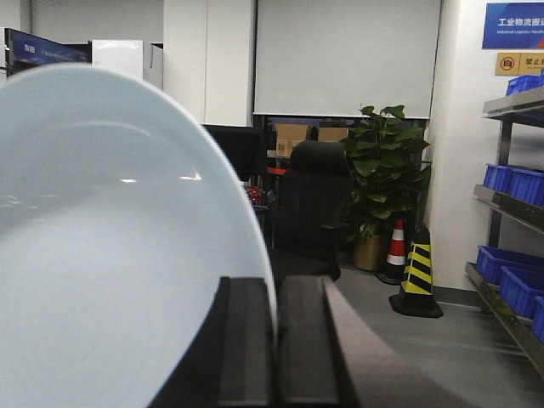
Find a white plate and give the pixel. 110,247
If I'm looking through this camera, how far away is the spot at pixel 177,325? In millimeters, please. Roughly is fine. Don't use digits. one hundred forty-nine millimetres
